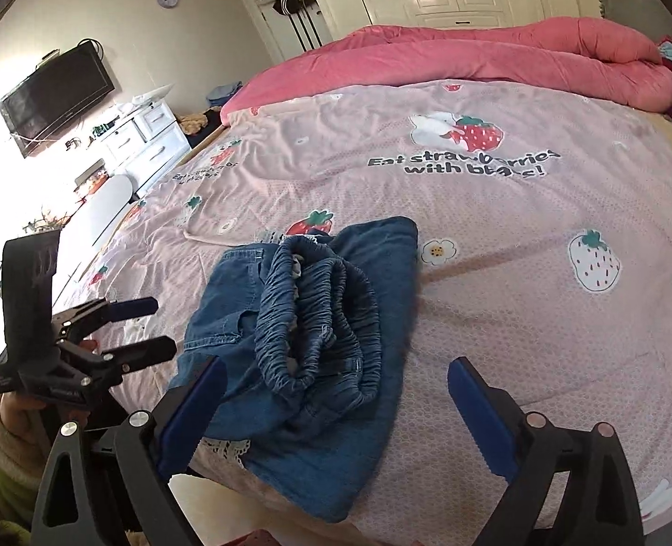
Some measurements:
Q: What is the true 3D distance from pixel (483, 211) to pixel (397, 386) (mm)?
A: 189 mm
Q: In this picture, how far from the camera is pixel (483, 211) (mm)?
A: 251 mm
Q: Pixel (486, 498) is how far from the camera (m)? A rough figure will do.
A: 0.11 m
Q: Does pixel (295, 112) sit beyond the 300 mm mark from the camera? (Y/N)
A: Y
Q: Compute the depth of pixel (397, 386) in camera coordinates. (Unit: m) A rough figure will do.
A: 0.17 m
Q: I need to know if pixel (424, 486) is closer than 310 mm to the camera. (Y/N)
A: Y
